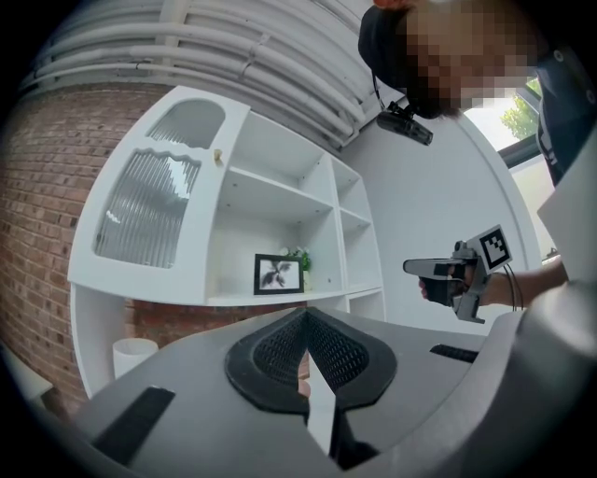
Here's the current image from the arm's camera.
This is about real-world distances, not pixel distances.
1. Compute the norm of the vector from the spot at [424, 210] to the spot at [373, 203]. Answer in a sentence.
distance from the spot at [424, 210] to the spot at [373, 203] is roughly 0.404 m
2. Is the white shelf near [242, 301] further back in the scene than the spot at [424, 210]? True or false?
false
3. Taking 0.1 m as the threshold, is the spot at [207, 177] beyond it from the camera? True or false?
true
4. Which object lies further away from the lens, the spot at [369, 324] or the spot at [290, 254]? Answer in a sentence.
Depth comparison of the spot at [369, 324] and the spot at [290, 254]: the farther is the spot at [290, 254].
